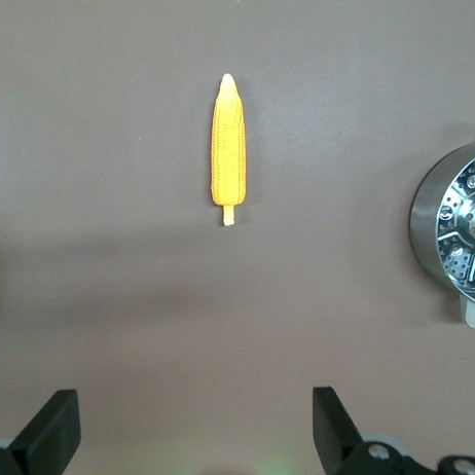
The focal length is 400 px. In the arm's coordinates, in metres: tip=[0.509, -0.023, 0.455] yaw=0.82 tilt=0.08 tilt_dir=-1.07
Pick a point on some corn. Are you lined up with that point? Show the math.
Corn: pixel (228, 136)
Going straight down, the gripper lands at: (220, 231)
Offset right in the picture ~ 0.013 m
Offset up in the picture ~ 0.139 m
Picture right, in the arm's axes = (cos(yaw), sin(yaw)) = (cos(0.82), sin(0.82)) = (0.682, 0.731)
Picture up, in the arm's axes = (-sin(yaw), cos(yaw)) = (-0.731, 0.682)
Move = offset right * picture right + offset up * picture up = 0.013 * (0.682, 0.731) + 0.139 * (-0.731, 0.682) = (-0.093, 0.104) m
Target = tip + move = (0.509, -0.023) + (-0.093, 0.104) = (0.416, 0.081) m
Length of the move = sqrt((-0.093)**2 + 0.104**2) = 0.140 m
Lined up (within 0.02 m)? 0.140 >= 0.02, so no
